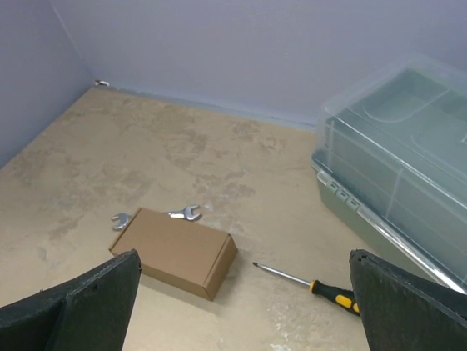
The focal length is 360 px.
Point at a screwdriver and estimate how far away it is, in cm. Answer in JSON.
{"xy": [340, 295], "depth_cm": 50.3}
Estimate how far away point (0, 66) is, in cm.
81.1
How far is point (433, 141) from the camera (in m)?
0.407
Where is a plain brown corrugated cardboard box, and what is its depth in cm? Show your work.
Location: (187, 251)
Edges: (124, 229), (227, 270)
Size in pixels = √((227 − 124)² + (270 − 229)²) = 111 px
Actual size ≈ 18.7 cm
Depth = focal length × actual size / size in pixels = 360 × 18.7 / 111 = 60.6 cm
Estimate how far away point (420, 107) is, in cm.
44.3
